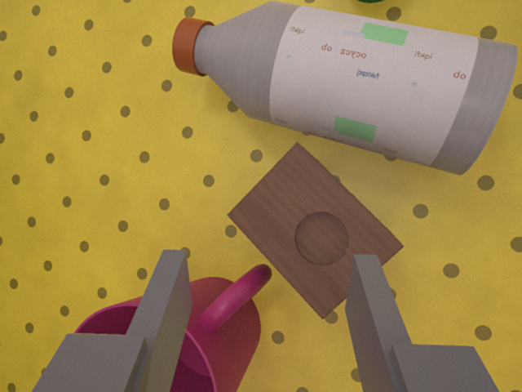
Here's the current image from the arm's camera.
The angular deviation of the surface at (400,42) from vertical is 65°.
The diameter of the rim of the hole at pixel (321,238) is 2.3 cm.
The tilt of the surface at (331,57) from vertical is 89°.
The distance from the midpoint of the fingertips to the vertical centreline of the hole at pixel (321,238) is 1.5 cm.
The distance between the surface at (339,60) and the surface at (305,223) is 7.2 cm.
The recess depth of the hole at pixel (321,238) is 0.4 cm.
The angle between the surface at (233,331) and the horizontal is 85°.
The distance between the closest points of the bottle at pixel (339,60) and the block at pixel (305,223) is 0.9 cm.
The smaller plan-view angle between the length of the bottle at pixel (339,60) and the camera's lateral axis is 18°.
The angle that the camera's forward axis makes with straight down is 15°.
